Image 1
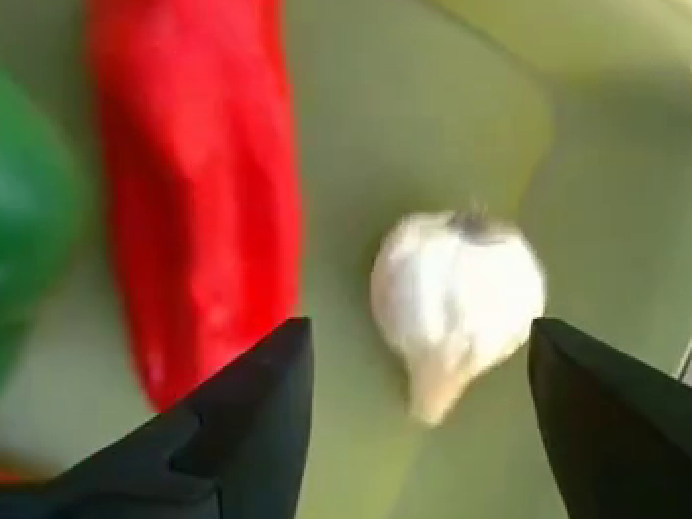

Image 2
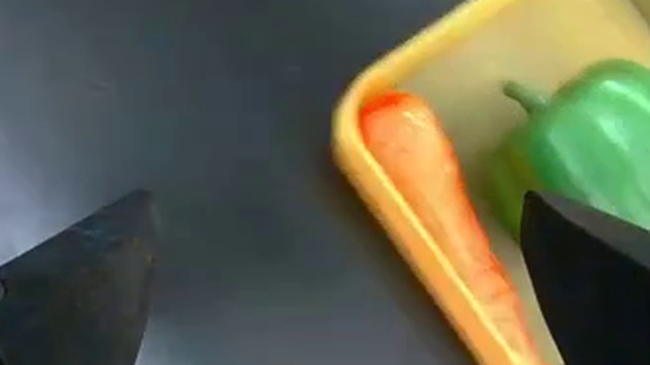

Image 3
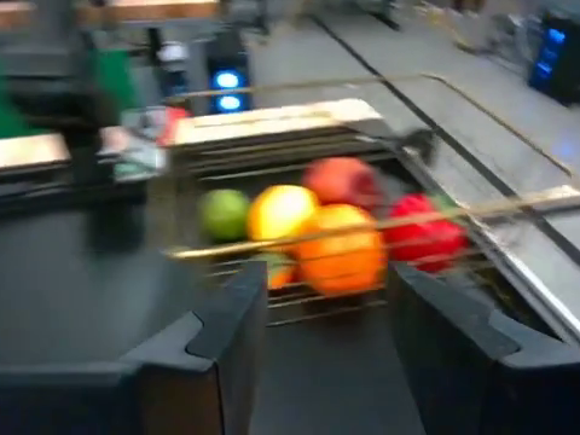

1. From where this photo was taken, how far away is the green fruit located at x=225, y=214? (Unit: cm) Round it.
I'd estimate 36cm.
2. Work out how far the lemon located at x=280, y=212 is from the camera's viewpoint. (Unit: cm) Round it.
Looks like 35cm.
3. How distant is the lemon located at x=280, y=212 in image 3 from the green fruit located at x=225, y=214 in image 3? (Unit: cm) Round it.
Straight line: 5cm.
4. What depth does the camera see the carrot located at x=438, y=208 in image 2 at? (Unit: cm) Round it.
Roughly 25cm from the viewpoint.
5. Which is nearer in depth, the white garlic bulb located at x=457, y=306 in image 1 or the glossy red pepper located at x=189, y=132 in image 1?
The glossy red pepper is the nearer one.
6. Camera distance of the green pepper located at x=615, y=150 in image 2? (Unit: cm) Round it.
It's roughly 23cm from the lens.
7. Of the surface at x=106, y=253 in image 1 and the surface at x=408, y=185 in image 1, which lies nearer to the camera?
The surface at x=106, y=253 in image 1.
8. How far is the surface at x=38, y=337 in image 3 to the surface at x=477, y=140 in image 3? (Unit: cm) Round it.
About 233cm, straight-line.
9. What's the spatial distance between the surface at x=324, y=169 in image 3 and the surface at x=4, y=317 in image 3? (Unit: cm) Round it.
I'd say 30cm.
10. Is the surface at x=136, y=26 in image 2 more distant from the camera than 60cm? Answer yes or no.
No.
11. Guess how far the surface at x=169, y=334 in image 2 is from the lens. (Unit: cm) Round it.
26cm from the camera.
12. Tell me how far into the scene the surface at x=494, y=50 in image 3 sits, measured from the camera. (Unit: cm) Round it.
It's about 337cm away.
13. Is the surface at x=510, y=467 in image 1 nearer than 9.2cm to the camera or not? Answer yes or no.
No.
